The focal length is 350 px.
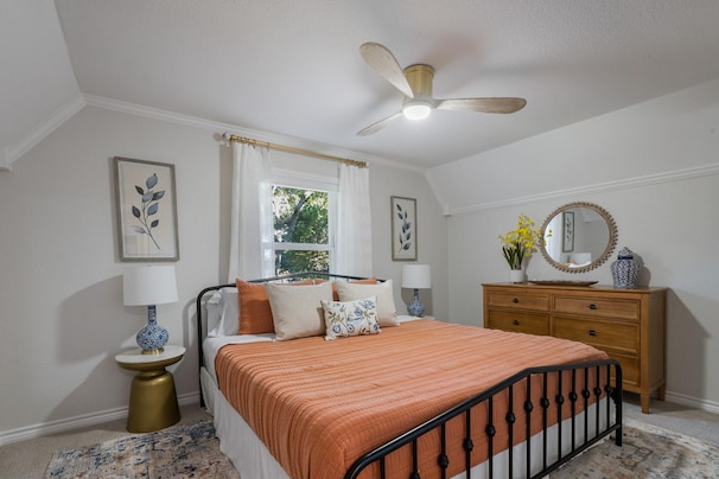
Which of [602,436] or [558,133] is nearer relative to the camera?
[602,436]

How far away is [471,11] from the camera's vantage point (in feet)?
5.88

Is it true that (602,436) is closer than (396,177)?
Yes

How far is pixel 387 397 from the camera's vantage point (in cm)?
140

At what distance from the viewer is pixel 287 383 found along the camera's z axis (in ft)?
5.38

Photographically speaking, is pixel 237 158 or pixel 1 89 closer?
pixel 1 89

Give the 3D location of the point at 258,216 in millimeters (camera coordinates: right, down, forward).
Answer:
(-951, -217, 3315)

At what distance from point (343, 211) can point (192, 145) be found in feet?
5.30

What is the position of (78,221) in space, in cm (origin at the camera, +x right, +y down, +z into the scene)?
(-210, -14, 265)

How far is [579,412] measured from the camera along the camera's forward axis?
1.98 m

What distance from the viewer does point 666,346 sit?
9.91 feet

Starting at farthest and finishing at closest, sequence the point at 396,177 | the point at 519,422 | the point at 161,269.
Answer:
the point at 396,177, the point at 161,269, the point at 519,422

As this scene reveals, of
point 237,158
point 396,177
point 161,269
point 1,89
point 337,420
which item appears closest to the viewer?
point 337,420

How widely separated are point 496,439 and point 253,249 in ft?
8.12

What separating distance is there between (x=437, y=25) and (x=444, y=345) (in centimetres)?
188

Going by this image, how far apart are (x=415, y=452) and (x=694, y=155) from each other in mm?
3331

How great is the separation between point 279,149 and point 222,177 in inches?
25.0

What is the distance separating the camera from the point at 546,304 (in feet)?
11.2

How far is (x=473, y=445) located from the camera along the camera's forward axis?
1.42 meters

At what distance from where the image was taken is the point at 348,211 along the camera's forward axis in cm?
394

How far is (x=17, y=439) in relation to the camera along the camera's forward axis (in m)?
2.39

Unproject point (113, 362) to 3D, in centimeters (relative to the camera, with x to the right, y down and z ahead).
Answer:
(-189, 95, 272)

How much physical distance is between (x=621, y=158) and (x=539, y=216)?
0.99 m
